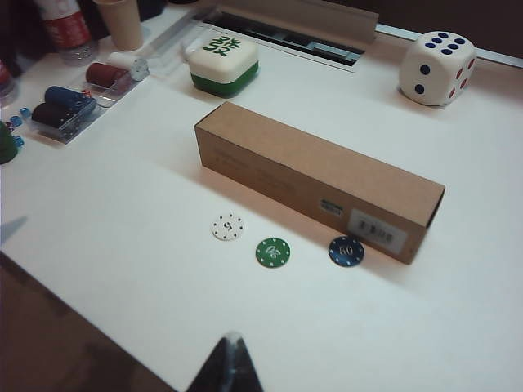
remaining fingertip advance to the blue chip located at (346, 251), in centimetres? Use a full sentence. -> The forward offset of the blue chip located at (346, 251) from the gripper's fingertips along the gripper's pointing direction is 26 cm.
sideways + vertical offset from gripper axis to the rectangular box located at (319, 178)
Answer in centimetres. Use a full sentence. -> To center the rectangular box located at (319, 178) on the tool axis, the gripper moves 6 cm right and 11 cm down.
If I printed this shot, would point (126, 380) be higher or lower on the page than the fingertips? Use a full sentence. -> Point (126, 380) is lower in the shot.
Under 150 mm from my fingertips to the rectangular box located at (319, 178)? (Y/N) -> N
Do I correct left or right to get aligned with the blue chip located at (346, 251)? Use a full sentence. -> In this image, the blue chip located at (346, 251) sits on the gripper's right.
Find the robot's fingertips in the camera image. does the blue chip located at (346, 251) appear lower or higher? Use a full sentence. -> The blue chip located at (346, 251) is higher in the camera image.
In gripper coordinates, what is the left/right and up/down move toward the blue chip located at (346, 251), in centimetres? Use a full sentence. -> The alignment correction needed for the blue chip located at (346, 251) in the end effector's frame is 9 cm right and 19 cm down.
